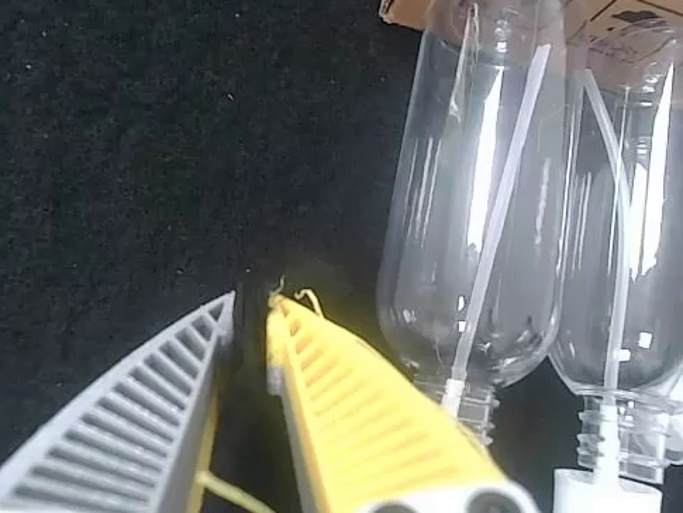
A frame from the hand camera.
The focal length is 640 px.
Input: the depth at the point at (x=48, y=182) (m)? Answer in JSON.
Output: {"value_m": 0.155}
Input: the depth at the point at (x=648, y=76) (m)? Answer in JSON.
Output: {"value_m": 0.166}
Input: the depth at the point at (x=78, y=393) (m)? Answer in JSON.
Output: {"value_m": 0.146}
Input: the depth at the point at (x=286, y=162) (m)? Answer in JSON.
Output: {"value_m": 0.171}
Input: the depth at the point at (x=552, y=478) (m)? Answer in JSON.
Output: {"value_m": 0.170}
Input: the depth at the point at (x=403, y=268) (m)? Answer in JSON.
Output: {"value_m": 0.150}
